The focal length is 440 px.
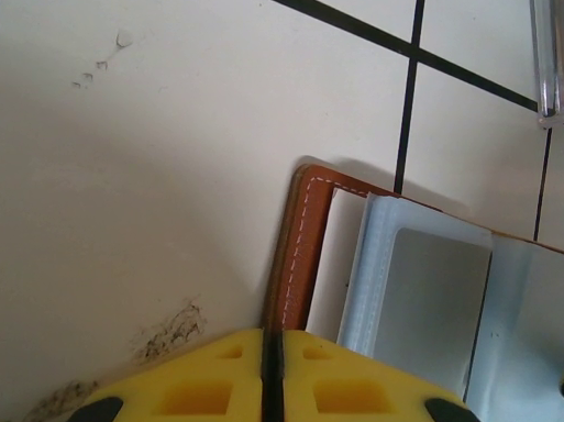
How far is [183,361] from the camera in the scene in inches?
3.01

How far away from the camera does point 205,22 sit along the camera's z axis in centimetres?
7.9

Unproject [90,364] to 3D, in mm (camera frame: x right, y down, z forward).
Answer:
(-33, 26, 74)

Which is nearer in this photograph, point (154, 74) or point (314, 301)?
point (154, 74)

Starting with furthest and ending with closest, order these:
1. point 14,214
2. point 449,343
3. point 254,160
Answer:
1. point 449,343
2. point 254,160
3. point 14,214

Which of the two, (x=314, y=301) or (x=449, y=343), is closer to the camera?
(x=314, y=301)

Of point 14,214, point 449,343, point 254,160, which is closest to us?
point 14,214

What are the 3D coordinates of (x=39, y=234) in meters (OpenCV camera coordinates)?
(-0.038, 0.004, 0.066)

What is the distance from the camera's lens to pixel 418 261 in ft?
0.359

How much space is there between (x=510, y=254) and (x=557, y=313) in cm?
3.5

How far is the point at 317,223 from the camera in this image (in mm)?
98

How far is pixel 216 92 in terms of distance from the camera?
0.082 metres

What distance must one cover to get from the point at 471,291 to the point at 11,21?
12.8 centimetres

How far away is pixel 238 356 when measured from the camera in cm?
8.1

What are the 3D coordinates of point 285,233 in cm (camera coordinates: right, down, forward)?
(0.1, 0.5, 9.6)

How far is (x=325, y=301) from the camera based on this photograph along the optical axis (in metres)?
0.101

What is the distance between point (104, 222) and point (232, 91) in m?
0.035

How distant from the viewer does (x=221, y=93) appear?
0.083 m

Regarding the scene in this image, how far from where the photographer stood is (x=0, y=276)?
0.064 meters

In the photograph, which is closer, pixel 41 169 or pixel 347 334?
pixel 41 169

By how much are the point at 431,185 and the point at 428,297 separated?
36 mm

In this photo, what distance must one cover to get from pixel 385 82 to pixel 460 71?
38 mm

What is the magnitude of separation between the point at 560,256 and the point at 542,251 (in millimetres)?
14
